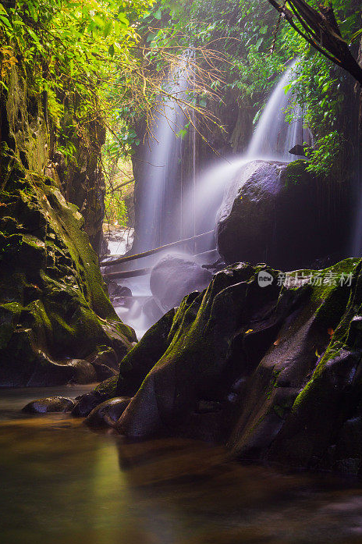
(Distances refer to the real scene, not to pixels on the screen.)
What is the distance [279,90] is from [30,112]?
8.59m

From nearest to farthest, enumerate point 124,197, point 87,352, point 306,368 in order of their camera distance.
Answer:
point 306,368 < point 87,352 < point 124,197

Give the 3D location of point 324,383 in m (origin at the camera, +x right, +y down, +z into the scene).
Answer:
(0.98, 0.76, 3.42)

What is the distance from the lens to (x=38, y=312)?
806 centimetres

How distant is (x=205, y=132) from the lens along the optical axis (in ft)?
67.5

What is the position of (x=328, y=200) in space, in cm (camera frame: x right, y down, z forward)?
(333, -160, 1139)

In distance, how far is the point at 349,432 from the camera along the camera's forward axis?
3.30m

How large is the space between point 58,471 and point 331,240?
9.45 meters

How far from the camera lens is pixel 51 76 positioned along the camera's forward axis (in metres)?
10.5

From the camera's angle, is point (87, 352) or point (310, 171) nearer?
point (87, 352)

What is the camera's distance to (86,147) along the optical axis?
1265cm

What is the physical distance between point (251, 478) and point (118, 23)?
6039 mm

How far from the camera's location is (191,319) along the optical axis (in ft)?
16.6

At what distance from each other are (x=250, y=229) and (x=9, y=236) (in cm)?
580

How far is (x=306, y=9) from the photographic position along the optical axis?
12.5ft

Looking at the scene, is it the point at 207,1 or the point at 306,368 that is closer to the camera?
the point at 306,368

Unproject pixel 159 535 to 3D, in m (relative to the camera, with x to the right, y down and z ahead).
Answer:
(-0.11, 1.29, 2.44)

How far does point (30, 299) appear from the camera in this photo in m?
8.24

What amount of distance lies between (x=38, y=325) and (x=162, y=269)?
7.20 metres

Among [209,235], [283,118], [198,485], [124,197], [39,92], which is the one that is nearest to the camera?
[198,485]

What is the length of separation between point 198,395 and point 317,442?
1.32m

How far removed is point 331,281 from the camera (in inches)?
168

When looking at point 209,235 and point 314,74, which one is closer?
point 314,74
